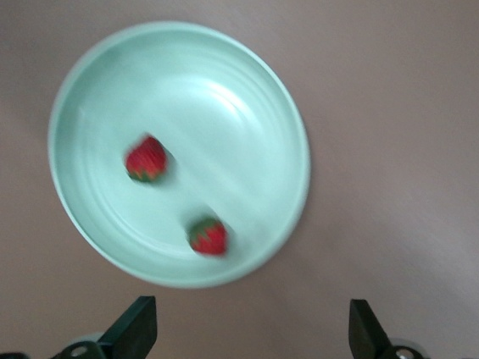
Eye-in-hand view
Q1. width of the plate? Tell me briefly.
A1. In reality, the plate is 0.205 meters wide.

Q2. Along the viewing direction, how far away is the red strawberry at [146, 159]? Tell me briefly.
A2. The range from the camera to the red strawberry at [146, 159] is 0.251 meters.

Q3. Does the red strawberry at [146, 159] stretch wider than 0.057 meters? Reply YES or NO.
A3. NO

